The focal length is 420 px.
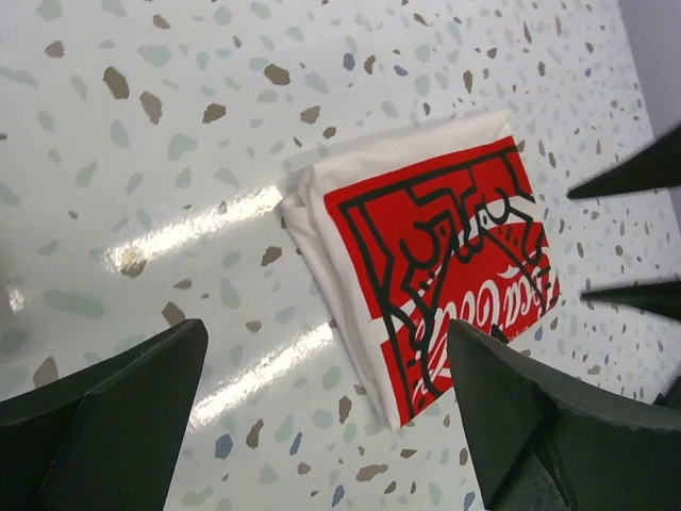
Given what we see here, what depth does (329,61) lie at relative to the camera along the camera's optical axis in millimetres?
342

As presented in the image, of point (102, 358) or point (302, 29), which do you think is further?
point (302, 29)

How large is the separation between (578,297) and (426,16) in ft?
1.215

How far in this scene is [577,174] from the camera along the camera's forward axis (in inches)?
20.85

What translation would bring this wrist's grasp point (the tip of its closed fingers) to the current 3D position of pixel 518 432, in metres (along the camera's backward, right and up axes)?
(0.060, 0.045, -0.013)

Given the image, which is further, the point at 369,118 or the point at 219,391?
the point at 369,118

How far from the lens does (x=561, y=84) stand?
52.5cm

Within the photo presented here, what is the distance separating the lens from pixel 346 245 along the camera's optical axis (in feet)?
1.011

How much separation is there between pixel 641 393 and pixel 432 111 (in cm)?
50.3

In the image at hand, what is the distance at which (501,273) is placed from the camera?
0.392 m

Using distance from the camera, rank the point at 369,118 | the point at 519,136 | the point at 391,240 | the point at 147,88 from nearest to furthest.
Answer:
the point at 147,88, the point at 391,240, the point at 369,118, the point at 519,136

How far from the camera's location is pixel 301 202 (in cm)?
31.4

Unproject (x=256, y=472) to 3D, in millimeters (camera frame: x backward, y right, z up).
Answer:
(-288, -63, -149)

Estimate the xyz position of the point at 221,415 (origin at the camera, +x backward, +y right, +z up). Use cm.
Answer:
(-27.8, -8.4, -10.6)

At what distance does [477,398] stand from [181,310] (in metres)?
0.212

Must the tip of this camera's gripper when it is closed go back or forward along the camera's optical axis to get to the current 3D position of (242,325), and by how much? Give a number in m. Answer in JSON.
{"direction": "forward", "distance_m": 0.141}

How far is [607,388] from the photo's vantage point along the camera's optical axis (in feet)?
1.749

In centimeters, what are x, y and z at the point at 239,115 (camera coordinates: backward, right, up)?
(-29.9, -7.8, 10.4)

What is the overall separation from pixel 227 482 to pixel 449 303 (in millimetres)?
215

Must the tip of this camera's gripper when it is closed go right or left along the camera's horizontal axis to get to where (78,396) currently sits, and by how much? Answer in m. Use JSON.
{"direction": "left", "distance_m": 0.045}

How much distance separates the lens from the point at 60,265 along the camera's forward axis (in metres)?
0.236

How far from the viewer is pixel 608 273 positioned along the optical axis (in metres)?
0.554

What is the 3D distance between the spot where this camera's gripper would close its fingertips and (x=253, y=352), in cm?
16.1

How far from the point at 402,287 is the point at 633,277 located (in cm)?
45.4

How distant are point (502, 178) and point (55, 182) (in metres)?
0.371

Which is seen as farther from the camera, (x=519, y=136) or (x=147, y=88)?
(x=519, y=136)

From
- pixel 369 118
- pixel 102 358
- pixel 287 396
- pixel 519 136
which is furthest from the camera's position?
pixel 519 136
